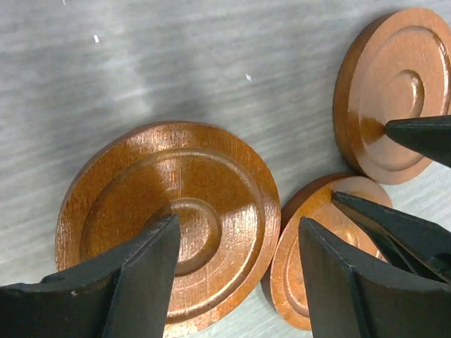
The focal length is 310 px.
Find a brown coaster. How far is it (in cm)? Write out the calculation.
Position in the image: (399, 72)
Edge pixels: (357, 170), (435, 14)
Apparent size = sqrt((435 - 357)**2 + (170 - 14)**2) = 174 px
Physical size ~ 10.9 cm
Depth = focal length * physical size / apparent size = 310 * 10.9 / 174 = 19.4 cm
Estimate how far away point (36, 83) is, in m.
0.114
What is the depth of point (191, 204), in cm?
14.7
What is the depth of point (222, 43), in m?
0.144
